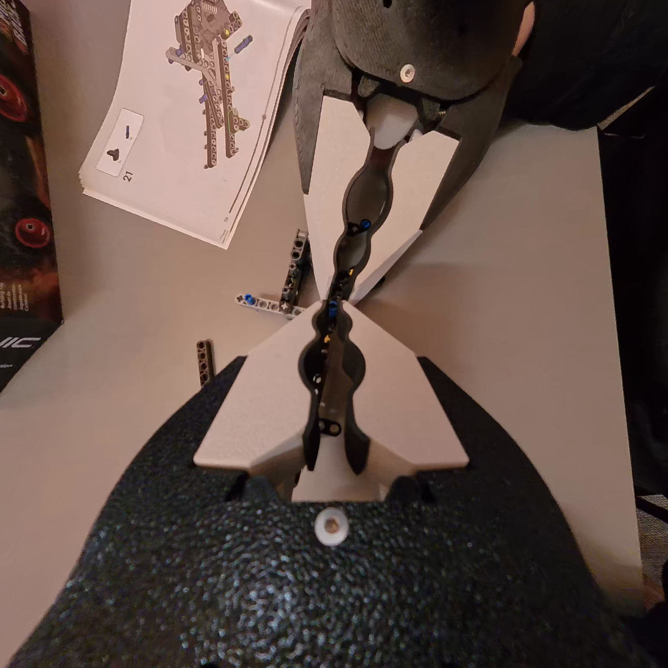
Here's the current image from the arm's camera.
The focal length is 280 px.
[request] How far would I have to move to get from point <464, 150> to point <358, 117> in a straight line? Use centimeters.
[reply] approx. 5.1 centimeters
[request] How far away from the viewer does point <586, 352> sit? Use centimeters.
[reply] approx. 21.2 centimeters
[request] Check whether the distance from the camera to point <61, 136> exceeds 9 centimeters.
[reply] yes
[request] Which is nearest the camera out of point <162, 174> and point <358, 117>?
[reply] point <358, 117>
